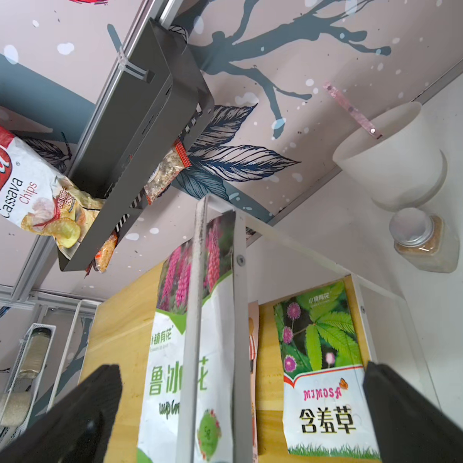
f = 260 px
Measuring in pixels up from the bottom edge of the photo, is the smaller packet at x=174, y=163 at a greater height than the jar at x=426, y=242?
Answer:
yes
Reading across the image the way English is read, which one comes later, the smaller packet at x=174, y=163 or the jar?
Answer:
the jar
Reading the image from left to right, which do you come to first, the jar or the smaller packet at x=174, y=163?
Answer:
the smaller packet
